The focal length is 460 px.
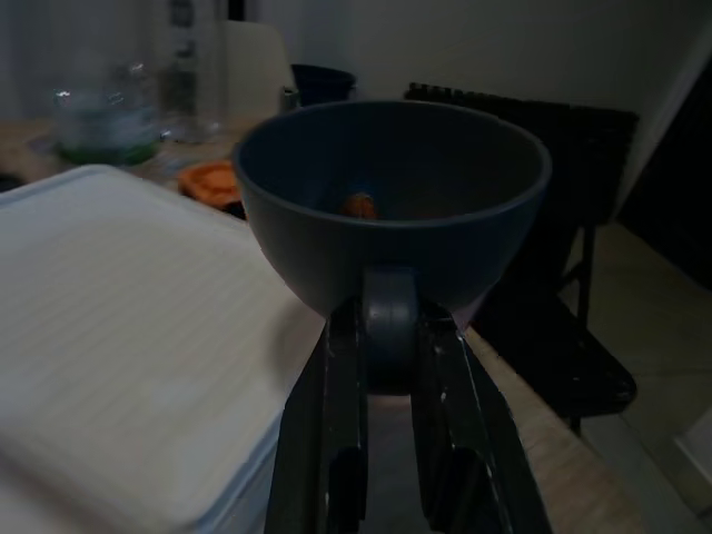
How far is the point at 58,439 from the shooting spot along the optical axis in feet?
0.49

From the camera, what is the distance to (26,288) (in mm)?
201

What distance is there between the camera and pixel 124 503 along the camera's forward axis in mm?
139

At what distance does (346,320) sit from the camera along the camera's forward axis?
0.09 m

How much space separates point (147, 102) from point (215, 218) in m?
0.16

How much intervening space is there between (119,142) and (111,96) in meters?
0.04

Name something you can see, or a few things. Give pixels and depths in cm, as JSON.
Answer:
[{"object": "dark blue bowl", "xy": [389, 200], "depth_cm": 19.7}, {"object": "white lidded container", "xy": [124, 356], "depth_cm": 18.0}]

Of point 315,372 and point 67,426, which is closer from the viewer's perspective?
point 315,372

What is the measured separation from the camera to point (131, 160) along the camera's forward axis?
14.68 inches

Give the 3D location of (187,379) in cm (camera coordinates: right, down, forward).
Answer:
(-6.7, 4.5, 17.7)

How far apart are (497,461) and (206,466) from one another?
0.384 ft

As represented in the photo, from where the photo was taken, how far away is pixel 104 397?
0.540 ft

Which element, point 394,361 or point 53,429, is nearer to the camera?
point 394,361

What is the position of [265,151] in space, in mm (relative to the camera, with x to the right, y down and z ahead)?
(-34, -40, 164)

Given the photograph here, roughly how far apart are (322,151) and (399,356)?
0.12 m

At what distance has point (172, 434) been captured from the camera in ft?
0.52

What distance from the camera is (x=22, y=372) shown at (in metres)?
0.17

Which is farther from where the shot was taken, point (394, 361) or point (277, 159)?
point (277, 159)
